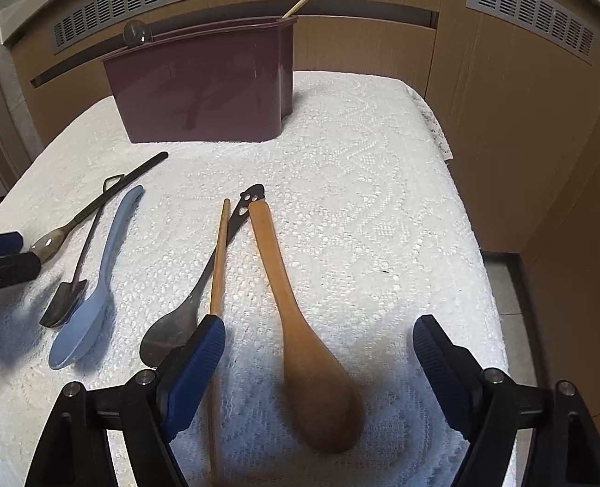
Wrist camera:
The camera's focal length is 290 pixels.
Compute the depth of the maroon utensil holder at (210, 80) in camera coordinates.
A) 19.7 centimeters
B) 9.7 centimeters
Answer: A
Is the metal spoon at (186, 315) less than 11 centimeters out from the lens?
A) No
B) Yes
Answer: A
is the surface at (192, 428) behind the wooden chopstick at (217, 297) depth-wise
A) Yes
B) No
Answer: B
